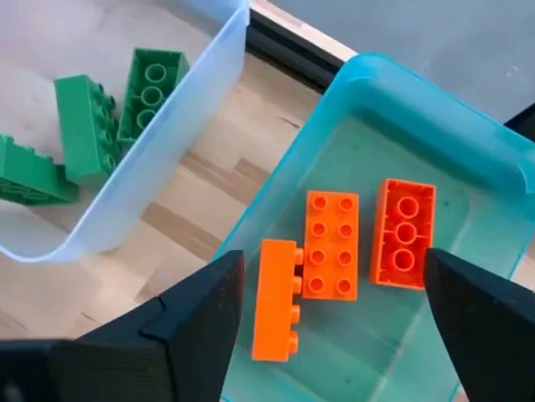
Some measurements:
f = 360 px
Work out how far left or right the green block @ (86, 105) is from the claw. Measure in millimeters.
139 mm left, roughly.
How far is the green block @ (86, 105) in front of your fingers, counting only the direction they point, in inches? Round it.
Roughly 5 in.
